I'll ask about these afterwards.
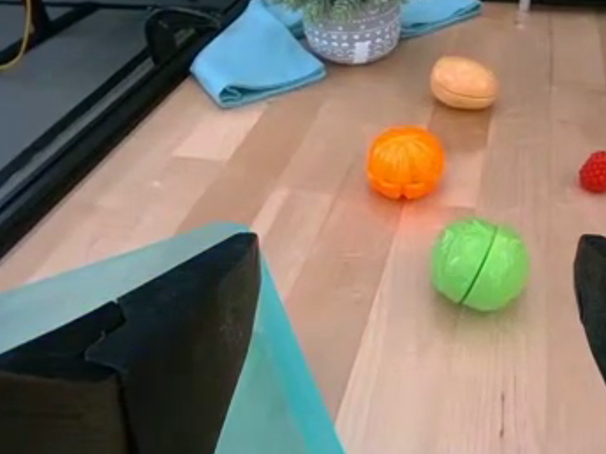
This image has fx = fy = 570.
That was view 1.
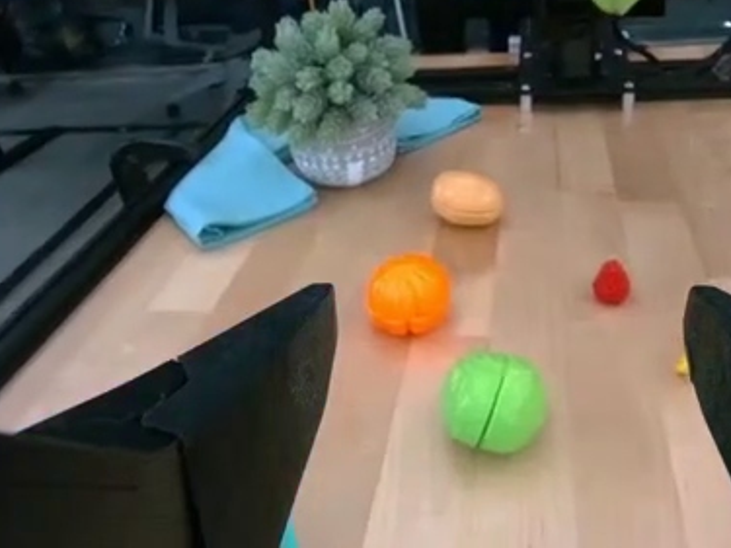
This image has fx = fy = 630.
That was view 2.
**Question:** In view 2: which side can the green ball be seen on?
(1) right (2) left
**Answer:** 1

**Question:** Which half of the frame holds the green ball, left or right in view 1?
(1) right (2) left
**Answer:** 1

